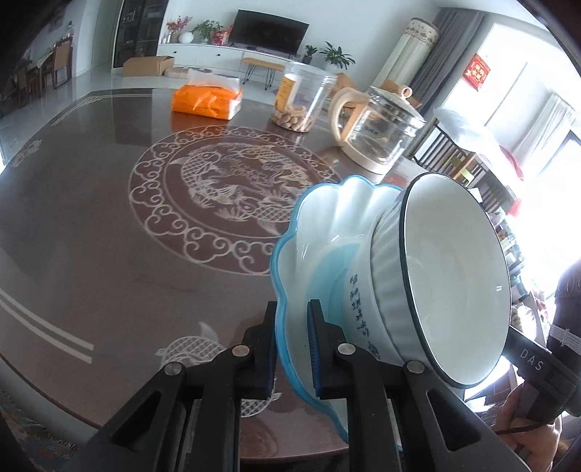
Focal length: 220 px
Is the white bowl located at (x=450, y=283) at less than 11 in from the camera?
yep
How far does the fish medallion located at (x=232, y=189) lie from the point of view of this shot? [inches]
Close to 11.8 in.
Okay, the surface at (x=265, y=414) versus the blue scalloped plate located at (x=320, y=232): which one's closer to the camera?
That would be the blue scalloped plate located at (x=320, y=232).
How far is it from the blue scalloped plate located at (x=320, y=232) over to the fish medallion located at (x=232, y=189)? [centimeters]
I'd say 20.5 cm.
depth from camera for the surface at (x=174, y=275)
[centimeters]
20.7 cm from the camera.
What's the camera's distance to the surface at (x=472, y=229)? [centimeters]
It's about 11.5 cm away.
